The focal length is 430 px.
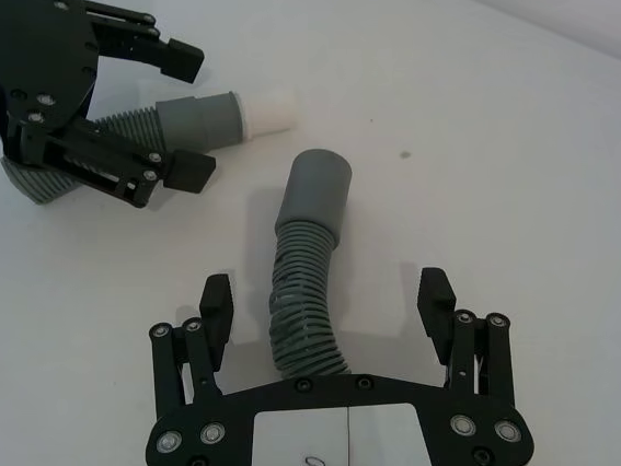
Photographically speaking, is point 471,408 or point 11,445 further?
point 11,445

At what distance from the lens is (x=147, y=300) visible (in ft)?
0.621

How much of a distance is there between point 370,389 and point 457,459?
0.085 ft

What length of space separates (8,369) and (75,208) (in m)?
0.079

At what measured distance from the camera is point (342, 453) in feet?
0.319

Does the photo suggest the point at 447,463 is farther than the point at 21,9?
No

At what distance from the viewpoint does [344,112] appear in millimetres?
257

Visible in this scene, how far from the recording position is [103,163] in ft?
0.494

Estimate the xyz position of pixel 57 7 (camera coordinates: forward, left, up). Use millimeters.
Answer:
(161, 95, 85)

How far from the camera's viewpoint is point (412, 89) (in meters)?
0.269

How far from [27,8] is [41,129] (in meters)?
0.052

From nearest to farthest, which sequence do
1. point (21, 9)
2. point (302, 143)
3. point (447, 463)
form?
point (447, 463)
point (21, 9)
point (302, 143)

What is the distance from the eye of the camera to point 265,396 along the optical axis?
0.111 meters

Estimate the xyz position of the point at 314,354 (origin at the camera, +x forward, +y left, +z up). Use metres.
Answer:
(0.147, -0.001, -0.042)

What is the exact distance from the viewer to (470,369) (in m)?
0.132

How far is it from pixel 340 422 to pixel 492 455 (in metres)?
0.036

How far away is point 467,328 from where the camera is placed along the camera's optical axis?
0.146 meters

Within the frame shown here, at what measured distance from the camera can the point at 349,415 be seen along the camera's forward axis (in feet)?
0.346

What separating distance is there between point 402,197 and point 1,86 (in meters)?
0.172

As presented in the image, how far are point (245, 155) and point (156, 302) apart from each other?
3.61 inches

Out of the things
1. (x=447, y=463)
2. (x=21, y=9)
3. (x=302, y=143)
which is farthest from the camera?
(x=302, y=143)

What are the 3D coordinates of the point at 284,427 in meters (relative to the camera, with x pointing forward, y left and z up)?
(0.103, 0.006, -0.047)
